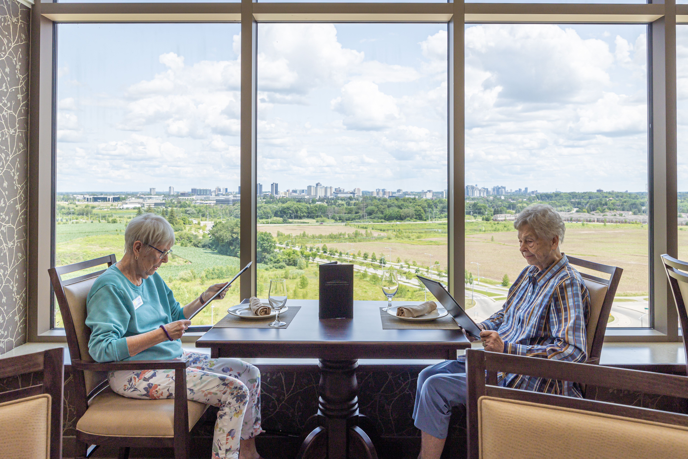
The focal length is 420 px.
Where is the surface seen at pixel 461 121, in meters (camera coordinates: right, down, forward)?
(0.75, -0.69, 2.68)

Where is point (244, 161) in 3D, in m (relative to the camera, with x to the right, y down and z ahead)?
(-0.63, -0.44, 2.69)

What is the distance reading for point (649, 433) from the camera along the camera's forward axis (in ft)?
2.58

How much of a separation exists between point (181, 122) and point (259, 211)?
790 millimetres

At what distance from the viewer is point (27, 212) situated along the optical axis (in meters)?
2.71

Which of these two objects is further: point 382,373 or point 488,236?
point 488,236

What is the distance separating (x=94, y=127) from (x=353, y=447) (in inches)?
102

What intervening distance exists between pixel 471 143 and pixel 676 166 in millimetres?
1263

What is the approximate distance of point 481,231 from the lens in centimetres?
280

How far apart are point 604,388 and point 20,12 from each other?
4087mm

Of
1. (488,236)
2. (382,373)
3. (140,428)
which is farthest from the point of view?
(488,236)

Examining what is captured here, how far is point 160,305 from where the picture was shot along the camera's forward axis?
2.02 meters

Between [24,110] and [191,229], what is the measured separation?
1.26 m

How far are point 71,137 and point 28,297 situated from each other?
3.59ft

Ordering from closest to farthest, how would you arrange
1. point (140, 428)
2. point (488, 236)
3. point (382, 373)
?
1. point (140, 428)
2. point (382, 373)
3. point (488, 236)

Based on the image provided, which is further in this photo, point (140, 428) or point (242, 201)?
point (242, 201)

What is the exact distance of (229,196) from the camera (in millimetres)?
2793

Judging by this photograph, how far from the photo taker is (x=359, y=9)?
2658mm

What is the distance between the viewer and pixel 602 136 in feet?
9.19

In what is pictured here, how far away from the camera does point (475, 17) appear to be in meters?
2.68

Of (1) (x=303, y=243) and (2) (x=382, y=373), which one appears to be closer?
(2) (x=382, y=373)

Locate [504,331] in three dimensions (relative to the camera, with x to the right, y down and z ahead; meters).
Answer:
(0.75, 0.48, 1.97)

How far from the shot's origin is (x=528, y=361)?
0.91m
